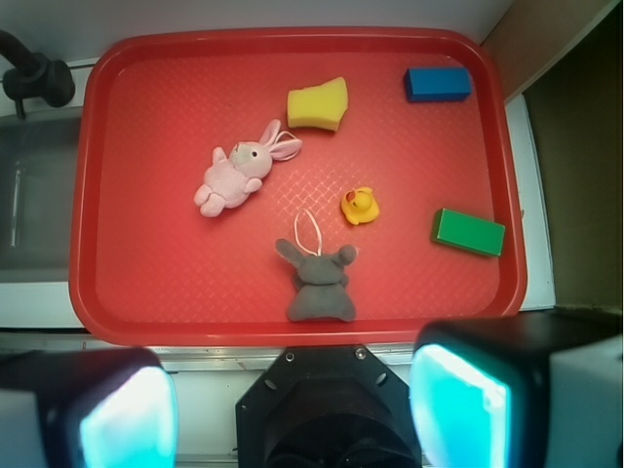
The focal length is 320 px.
Operator: Compute the depth of the pink plush bunny at (239,175) in camera coordinates. Measure in centimeters. Answer in JSON.
Robot: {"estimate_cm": 27}
Operator: please estimate depth for the red tray at (147,273)
Measure in centimeters. Answer in JSON.
Robot: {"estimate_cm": 30}
Operator: For the blue block at (439,85) and the grey plush bunny at (320,283), whose distance to the camera is larger? Answer in JSON.
Robot: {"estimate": "blue block"}
Operator: If you measured straight from the pink plush bunny at (239,175) to the pale-yellow sponge wedge at (318,104) with a ruler, what would you get in centimeters? Answer in JSON.
Robot: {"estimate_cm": 9}
Operator: The yellow duck at (359,206) is how far from the camera in centimeters? Answer in JSON.
Robot: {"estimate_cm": 28}
Operator: Give an estimate of the distance between the blue block at (439,85) and the green block at (468,231). Measure in centimeters. Answer in JSON.
Robot: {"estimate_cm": 14}
